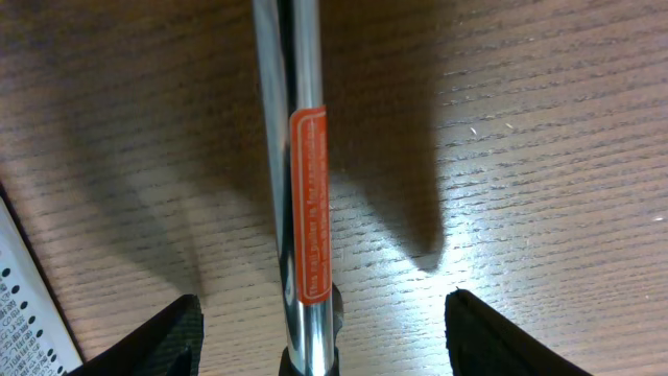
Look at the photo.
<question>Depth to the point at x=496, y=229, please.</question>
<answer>3.8 inches</answer>
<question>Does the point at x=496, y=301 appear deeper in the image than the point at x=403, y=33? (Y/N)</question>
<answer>Y</answer>
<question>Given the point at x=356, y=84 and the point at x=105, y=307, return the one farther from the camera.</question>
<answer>The point at x=105, y=307</answer>
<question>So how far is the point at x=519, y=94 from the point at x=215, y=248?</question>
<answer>3.4 inches</answer>
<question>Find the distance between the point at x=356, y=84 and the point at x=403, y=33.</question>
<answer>0.5 inches</answer>
